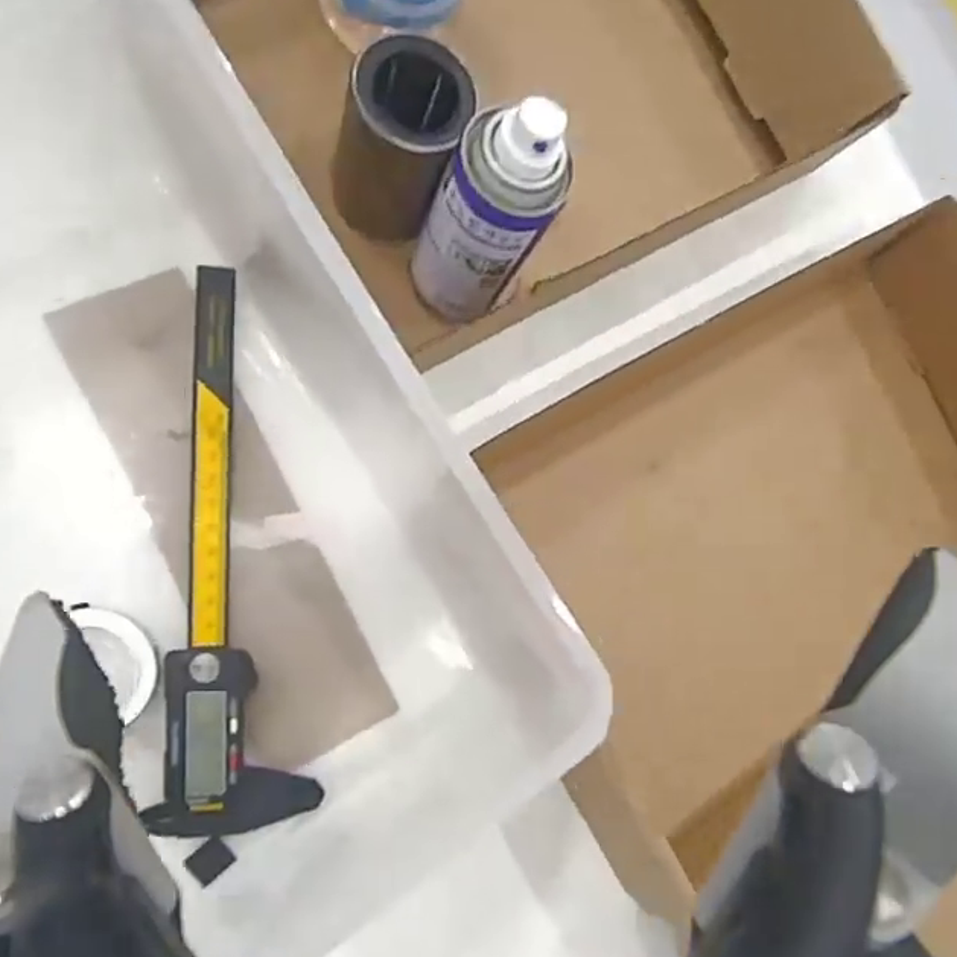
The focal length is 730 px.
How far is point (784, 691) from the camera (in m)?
0.374
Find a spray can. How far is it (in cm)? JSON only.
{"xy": [504, 189], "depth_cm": 25.1}
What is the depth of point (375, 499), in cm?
32.4
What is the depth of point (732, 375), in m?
0.383
